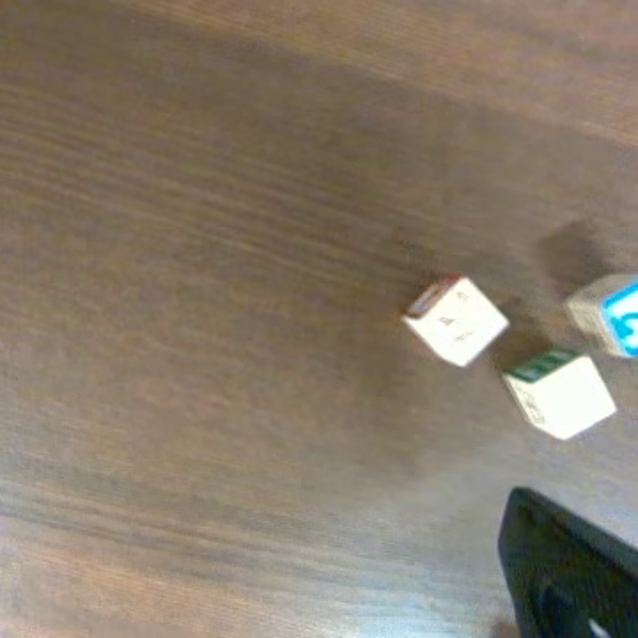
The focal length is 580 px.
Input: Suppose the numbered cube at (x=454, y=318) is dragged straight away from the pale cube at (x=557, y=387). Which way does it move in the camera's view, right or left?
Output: left
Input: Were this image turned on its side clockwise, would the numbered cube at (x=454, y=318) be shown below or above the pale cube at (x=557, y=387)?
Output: above
